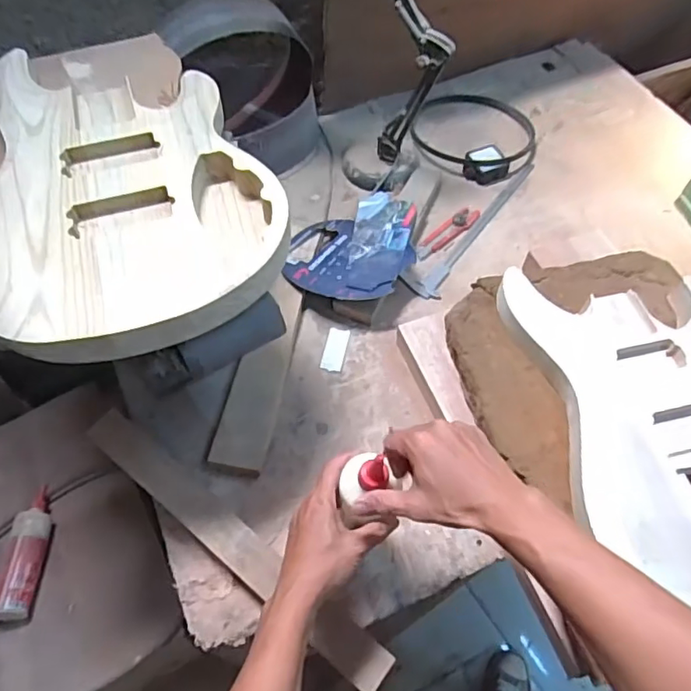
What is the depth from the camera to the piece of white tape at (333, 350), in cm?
86.8
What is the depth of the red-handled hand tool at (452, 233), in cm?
98.8
